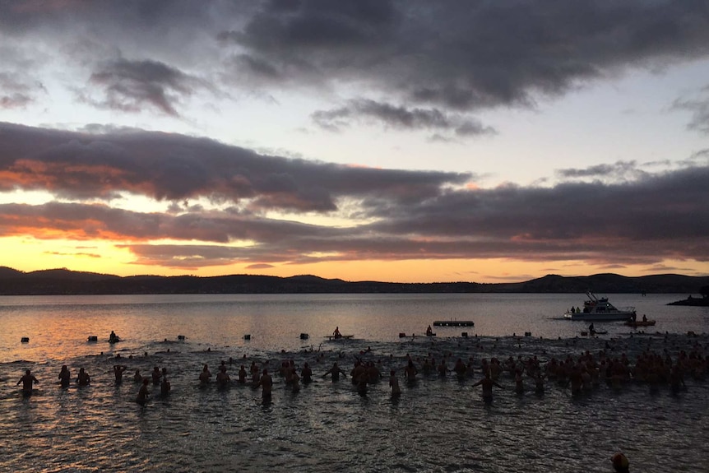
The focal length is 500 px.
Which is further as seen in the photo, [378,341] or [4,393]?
[378,341]

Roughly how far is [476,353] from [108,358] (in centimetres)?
4084

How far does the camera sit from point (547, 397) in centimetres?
3272

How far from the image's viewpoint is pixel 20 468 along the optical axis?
20.7 m

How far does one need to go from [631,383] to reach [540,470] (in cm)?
2045

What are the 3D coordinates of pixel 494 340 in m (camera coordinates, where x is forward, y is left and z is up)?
(72.00, -20.12, -14.87)

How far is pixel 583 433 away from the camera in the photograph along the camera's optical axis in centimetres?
2484

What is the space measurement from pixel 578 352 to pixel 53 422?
51239mm

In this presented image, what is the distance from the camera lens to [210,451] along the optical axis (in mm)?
22875

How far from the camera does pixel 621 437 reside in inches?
955

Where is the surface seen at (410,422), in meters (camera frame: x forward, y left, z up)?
(27.45, -3.04, -10.17)

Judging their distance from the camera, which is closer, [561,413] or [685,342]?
[561,413]

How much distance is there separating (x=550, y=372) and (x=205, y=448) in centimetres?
2676

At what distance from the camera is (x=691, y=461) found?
818 inches

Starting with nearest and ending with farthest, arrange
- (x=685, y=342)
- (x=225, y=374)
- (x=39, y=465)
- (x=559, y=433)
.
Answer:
(x=39, y=465) → (x=559, y=433) → (x=225, y=374) → (x=685, y=342)

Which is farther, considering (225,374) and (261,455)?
(225,374)

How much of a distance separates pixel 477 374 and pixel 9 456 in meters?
31.7

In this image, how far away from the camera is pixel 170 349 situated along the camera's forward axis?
209ft

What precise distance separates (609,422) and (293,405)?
1814 centimetres

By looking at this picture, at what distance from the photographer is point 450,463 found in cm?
2119

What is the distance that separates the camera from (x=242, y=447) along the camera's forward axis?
23.3 metres

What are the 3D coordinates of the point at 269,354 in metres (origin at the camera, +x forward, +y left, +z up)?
(58.09, 9.86, -13.62)

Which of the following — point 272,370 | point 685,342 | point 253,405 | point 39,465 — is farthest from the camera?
point 685,342
